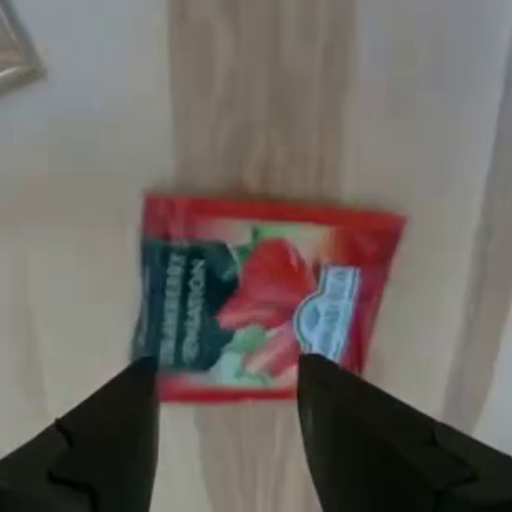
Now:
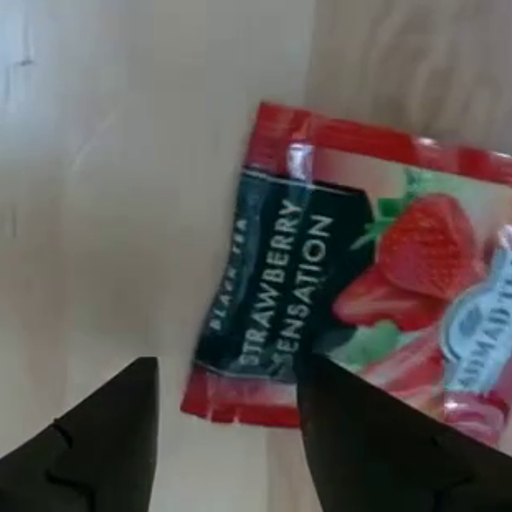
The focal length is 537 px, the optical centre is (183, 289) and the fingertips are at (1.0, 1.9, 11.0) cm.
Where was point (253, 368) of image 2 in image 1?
[169, 364]
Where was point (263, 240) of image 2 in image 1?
[161, 281]
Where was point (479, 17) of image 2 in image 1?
[283, 124]
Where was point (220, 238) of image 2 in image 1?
[133, 281]
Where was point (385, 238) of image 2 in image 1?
[244, 270]
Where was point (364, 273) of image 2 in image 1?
[233, 294]
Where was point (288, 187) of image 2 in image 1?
[172, 246]
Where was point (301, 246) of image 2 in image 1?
[187, 282]
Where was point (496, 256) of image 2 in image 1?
[322, 273]
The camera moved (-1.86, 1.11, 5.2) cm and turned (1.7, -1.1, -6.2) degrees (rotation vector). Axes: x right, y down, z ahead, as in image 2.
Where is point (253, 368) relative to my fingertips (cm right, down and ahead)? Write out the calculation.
Match in image 1: (169, 364)
Lens distortion: small
With the camera's turn undone = (169, 364) rotated by (-1.7, 1.1, 6.2) degrees = (170, 379)
Shift in x = 170 − 253 = -83 px
Pixels from centre = 170 − 183 = -13 px
Depth = (focal length × move right − pixels from centre × move ahead) ÷ shift = (537 × (-1.86) − (-13) × 5.2) ÷ (-83) = (-998.82 − (-67.6)) ÷ (-83) = -931.22 ÷ (-83) = 11.2 cm
Right of the camera = (x − centre x) × depth ÷ focal length = (253 − 183) × 11.2 ÷ 537 = 1.5 cm
Down from the camera = (y − centre y) × depth ÷ focal length = (368 − 289) × 11.2 ÷ 537 = 1.6 cm
From the fingertips = (right, down, depth) − fingertips = (1.5, 1.6, 11.2) − (1.0, 1.9, 11.0) = (0.5, -0.3, 0.2) cm
Between the fingers? yes
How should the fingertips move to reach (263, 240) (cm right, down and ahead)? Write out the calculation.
Match in image 1: (161, 281)
Lens distortion: small
With the camera's turn undone = (161, 281) rotated by (-1.7, 1.1, 6.2) degrees = (171, 295)
Shift in x = 171 − 263 = -92 px
Pixels from centre = 171 − 183 = -12 px
Depth = (focal length × move right − pixels from centre × move ahead) ÷ shift = (537 × (-1.86) − (-12) × 5.2) ÷ (-92) = (-998.82 − (-62.4)) ÷ (-92) = -936.42 ÷ (-92) = 10.2 cm
Right of the camera = (x − centre x) × depth ÷ focal length = (263 − 183) × 10.2 ÷ 537 = 1.5 cm
Down from the camera = (y − centre y) × depth ÷ focal length = (240 − 289) × 10.2 ÷ 537 = -0.9 cm
From the fingertips = (right, down, depth) − fingertips = (1.5, -0.9, 10.2) − (1.0, 1.9, 11.0) = (0.5, -2.8, -0.8) cm
Between the fingers? no
